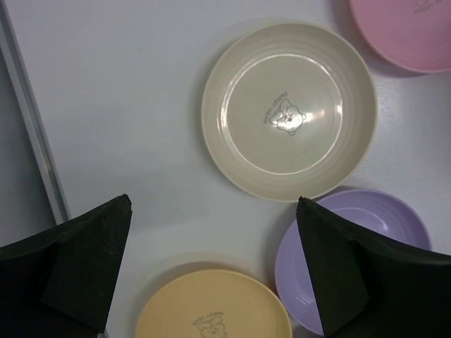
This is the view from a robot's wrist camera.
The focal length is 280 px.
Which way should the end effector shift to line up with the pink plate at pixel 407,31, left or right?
right
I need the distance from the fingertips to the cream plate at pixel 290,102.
216 mm
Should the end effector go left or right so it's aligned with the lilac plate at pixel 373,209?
right
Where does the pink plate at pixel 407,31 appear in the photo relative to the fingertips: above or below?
above
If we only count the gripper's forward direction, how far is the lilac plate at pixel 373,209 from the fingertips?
101 mm
